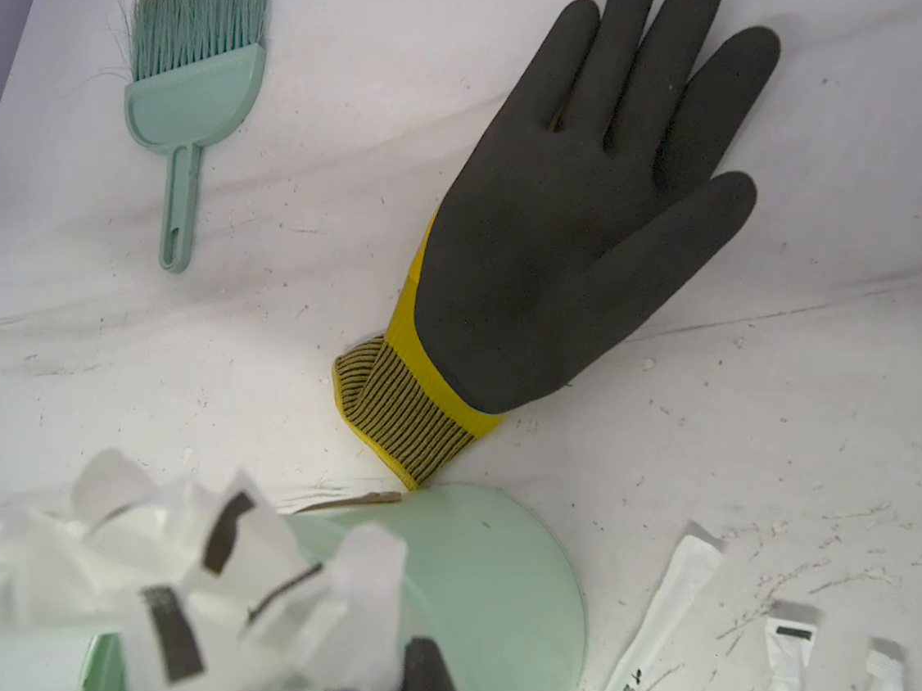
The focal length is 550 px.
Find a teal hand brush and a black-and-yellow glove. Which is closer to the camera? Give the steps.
Teal hand brush: pixel (195, 74), depth ≈ 36.7 cm
Black-and-yellow glove: pixel (585, 219), depth ≈ 23.1 cm
Comparison: 23.1 < 36.7
Closer to the camera: black-and-yellow glove
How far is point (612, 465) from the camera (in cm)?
23.3
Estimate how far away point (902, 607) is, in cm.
18.8
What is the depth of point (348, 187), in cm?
31.0
